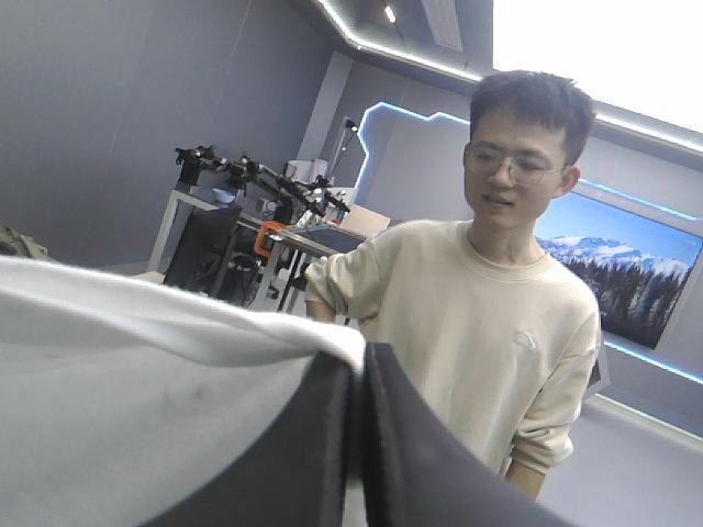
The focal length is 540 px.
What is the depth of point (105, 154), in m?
3.07
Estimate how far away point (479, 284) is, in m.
1.00
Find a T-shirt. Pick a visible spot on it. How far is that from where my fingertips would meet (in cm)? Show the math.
Where the fingertips would meet: at (356, 380), depth ≈ 12.2 cm
T-shirt: at (497, 343), depth ≈ 96.9 cm
Forward = object depth − fingertip depth = 96.9 − 12.2 = 84.7 cm
Right of the fingertips ≈ 26.0 cm
Down from the fingertips ≈ 15.5 cm
Straight-line distance = √(forward² + right² + down²) = √(84.7² + 26.0² + 15.5²) = 89.9 cm
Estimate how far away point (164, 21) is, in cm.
319.3
